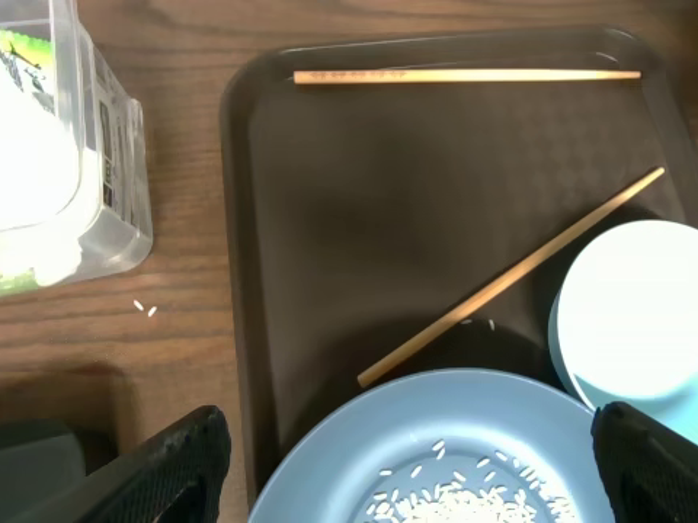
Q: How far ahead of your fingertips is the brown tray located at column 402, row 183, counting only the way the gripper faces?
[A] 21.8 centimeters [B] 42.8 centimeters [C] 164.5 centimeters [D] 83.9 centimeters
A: A
